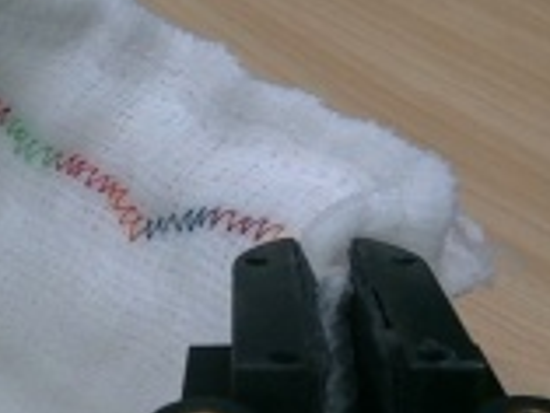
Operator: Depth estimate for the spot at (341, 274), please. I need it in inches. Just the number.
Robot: 3.8
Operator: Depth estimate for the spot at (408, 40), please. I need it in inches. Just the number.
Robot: 11.1
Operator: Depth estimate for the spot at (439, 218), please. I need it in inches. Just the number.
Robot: 4.3
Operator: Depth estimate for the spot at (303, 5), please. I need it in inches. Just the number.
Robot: 11.5
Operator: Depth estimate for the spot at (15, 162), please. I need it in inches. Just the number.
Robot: 4.7
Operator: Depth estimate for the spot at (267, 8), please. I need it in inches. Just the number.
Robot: 11.4
